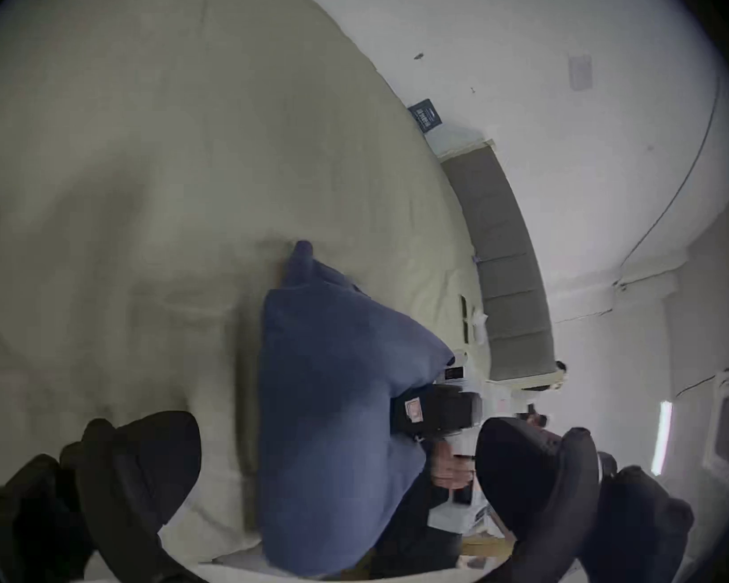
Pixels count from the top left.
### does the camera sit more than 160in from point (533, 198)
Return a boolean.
false

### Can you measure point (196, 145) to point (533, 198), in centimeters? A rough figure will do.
215cm

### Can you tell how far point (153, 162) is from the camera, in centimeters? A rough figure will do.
9cm

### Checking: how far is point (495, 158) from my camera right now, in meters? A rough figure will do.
1.07m

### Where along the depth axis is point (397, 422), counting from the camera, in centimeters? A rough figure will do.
20cm

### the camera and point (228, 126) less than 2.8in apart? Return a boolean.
false

